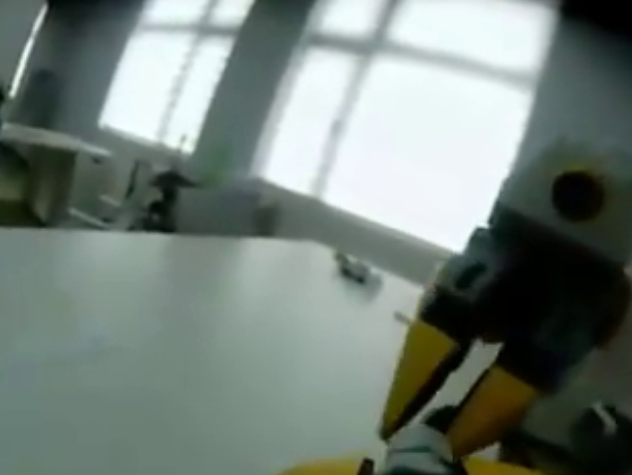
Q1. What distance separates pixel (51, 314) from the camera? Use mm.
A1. About 631 mm

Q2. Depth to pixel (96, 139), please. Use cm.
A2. About 395.7 cm

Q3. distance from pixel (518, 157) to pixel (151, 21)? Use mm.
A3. About 3573 mm

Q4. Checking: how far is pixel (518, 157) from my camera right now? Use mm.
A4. About 2144 mm

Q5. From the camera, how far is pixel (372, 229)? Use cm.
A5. About 258.9 cm

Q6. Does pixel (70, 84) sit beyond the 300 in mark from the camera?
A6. No

